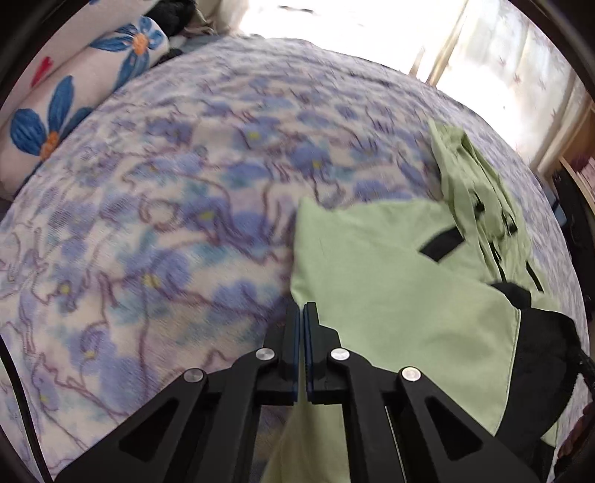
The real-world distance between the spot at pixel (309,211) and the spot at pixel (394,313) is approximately 11.0 cm.
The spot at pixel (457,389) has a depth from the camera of 12.6 cm.
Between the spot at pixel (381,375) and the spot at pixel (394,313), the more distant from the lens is the spot at pixel (394,313).
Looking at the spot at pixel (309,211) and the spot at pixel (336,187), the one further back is the spot at pixel (336,187).
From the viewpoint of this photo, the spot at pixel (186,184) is 19.7 cm away.
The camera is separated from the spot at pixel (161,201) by 18.2 cm.
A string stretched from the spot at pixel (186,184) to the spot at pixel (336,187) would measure 15.4 cm.
